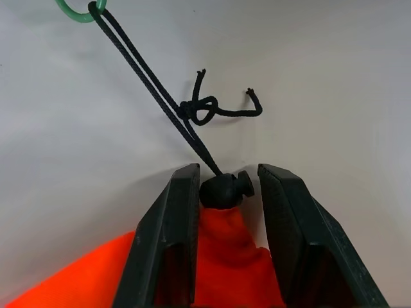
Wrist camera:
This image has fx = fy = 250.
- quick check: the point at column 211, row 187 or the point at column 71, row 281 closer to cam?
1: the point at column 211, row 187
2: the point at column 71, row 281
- 2
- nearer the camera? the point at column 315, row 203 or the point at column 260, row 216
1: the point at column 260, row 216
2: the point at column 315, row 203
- 2
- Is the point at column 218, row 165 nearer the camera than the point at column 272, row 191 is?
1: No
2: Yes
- 1
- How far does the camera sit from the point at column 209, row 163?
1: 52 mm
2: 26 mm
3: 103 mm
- 3
